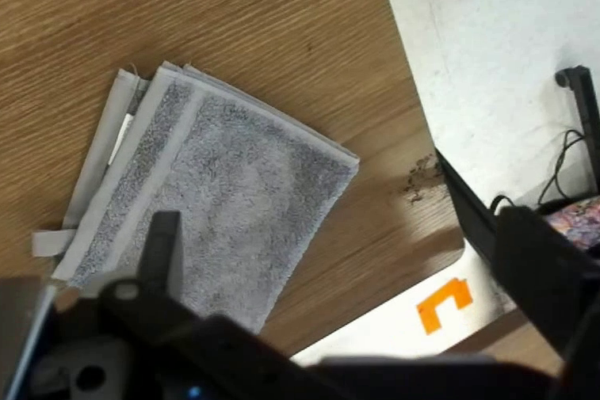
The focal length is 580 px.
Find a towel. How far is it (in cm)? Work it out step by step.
Location: (220, 161)
Edge pixels: (111, 165), (298, 261)
Size in pixels = sqrt((298 - 111)**2 + (261 - 165)**2) = 210 px
True size ~ 15.5 cm
Distance from the camera = focal length * true size / size in pixels = 580 * 15.5 / 210 = 42.8 cm
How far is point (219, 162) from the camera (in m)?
0.407
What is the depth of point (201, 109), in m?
0.392
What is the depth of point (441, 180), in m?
0.481
